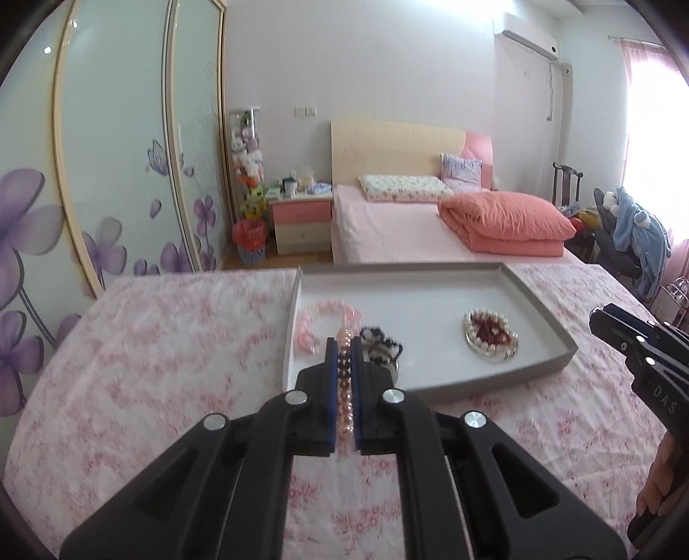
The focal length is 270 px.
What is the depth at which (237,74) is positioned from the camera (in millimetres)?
1520

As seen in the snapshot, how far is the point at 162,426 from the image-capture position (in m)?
0.180

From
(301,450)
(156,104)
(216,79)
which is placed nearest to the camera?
(301,450)

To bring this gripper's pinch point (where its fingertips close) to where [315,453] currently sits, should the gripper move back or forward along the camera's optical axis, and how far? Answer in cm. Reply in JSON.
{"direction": "back", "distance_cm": 6.6}

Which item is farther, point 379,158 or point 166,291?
point 379,158

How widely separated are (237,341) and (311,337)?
3.54 inches

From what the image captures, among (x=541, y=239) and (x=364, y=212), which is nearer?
(x=541, y=239)

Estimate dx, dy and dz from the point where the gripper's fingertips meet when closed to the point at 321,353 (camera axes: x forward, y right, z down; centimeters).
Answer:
(13.6, -2.2, 3.9)

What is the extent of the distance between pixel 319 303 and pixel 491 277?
278 mm

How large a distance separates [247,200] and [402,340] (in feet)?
6.424

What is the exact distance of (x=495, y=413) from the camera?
0.653 ft

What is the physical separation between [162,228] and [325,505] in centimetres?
138.2

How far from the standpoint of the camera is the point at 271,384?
0.781ft

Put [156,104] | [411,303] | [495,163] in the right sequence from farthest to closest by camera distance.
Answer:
1. [495,163]
2. [156,104]
3. [411,303]

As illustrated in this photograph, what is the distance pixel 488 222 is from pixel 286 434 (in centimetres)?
124.2

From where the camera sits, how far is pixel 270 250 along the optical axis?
82.41 inches

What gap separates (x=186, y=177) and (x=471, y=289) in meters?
1.575

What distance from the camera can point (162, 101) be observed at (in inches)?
35.01

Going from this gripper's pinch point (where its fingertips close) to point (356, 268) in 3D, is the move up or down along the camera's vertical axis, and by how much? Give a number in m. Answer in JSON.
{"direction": "up", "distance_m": 0.053}

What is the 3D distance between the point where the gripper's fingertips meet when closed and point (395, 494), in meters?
0.132

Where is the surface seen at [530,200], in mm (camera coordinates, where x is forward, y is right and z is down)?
(1145, 1031, -446)

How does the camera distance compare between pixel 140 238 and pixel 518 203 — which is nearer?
pixel 140 238

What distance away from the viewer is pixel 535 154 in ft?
6.769

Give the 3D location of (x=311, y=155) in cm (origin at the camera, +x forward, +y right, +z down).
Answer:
(198.8, -26.4, -102.8)

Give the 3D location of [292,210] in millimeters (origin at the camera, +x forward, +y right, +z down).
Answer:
(1870, -375, -516)

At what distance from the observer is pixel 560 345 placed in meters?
0.240

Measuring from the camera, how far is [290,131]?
1.860m
